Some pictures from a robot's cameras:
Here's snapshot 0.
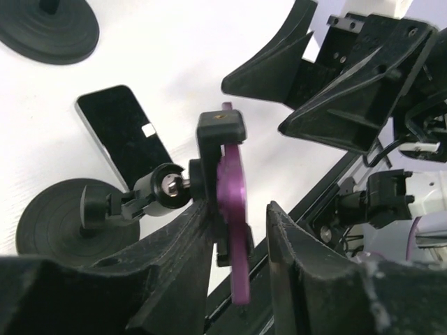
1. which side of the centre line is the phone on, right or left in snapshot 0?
left
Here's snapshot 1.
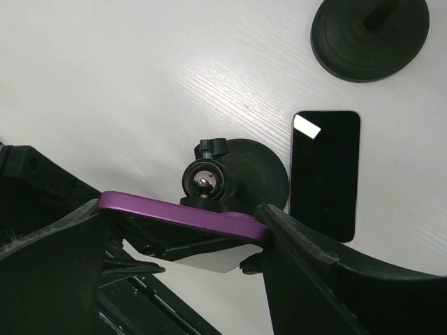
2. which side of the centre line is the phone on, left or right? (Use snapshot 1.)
right
